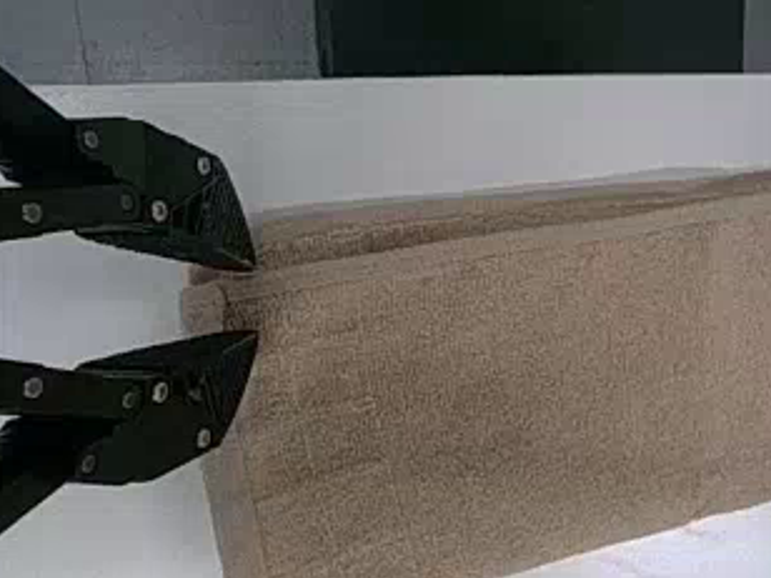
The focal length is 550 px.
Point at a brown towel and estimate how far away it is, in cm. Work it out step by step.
Position in the image: (579, 369)
Endpoints: (569, 195), (605, 543)
Size in the image = sqrt((605 - 569)^2 + (543 - 195)^2) = 350 px
True size ≈ 16.8 cm
Distance = focal length * true size / size in the image = 550 * 16.8 / 350 = 26.4 cm
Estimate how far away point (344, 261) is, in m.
0.213
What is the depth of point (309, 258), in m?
0.213
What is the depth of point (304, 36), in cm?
92.9
